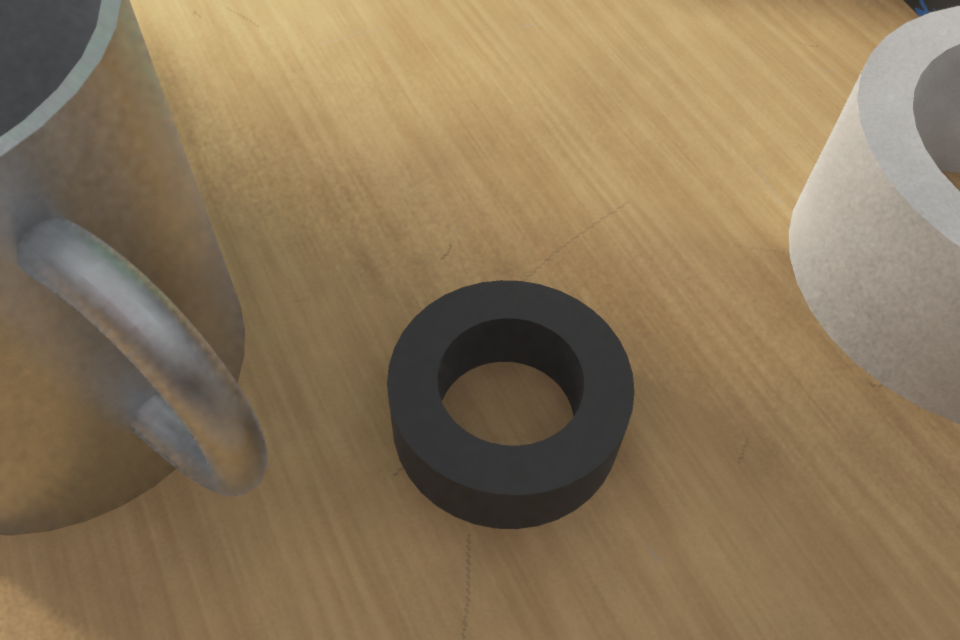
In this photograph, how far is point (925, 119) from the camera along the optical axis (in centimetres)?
22.8

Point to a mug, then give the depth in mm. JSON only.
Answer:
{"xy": [152, 218], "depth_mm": 147}

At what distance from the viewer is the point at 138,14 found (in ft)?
0.920

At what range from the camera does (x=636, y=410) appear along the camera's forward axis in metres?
0.200

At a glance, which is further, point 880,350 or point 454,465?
point 880,350

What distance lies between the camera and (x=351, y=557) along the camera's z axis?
17.8 cm

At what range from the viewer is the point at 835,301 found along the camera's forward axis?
0.207m

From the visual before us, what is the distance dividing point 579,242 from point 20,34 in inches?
5.51

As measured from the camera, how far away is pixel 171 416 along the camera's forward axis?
16.6 cm

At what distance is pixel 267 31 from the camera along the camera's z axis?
10.91 inches

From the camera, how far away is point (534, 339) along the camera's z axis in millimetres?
196

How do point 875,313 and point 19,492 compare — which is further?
point 875,313

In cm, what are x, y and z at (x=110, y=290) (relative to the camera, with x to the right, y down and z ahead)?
(-5.1, -0.4, 11.6)

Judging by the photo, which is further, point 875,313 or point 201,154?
point 201,154

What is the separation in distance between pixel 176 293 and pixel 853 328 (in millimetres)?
156

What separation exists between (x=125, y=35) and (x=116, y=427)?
0.245 feet

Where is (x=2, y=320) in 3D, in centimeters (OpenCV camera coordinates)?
(-7.3, 0.0, 12.9)

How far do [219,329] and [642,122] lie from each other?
5.65 inches
